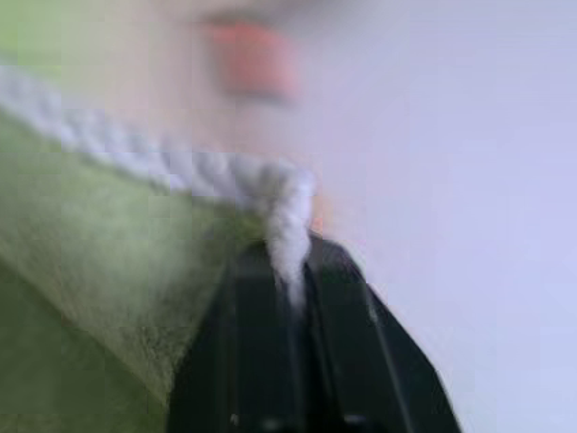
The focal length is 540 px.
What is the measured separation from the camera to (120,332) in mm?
96

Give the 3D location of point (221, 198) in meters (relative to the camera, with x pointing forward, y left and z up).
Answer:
(0.100, 0.013, 0.003)

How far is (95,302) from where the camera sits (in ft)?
0.322

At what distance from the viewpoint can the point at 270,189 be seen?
0.093 m

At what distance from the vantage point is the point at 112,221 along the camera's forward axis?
10.3 centimetres

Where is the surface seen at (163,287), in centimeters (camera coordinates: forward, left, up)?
(9.7, 2.3, -1.3)

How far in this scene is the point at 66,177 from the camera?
0.106 m

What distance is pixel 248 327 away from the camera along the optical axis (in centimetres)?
6.8

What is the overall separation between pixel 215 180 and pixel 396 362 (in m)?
0.050

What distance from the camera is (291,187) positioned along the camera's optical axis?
90 millimetres

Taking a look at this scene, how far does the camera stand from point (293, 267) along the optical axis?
8.0 centimetres

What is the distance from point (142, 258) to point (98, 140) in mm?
28

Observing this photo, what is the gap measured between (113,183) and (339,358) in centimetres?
6.1

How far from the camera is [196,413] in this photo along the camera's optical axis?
0.062 meters

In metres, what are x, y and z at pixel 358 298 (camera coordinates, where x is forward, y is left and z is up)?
(0.074, -0.009, -0.011)
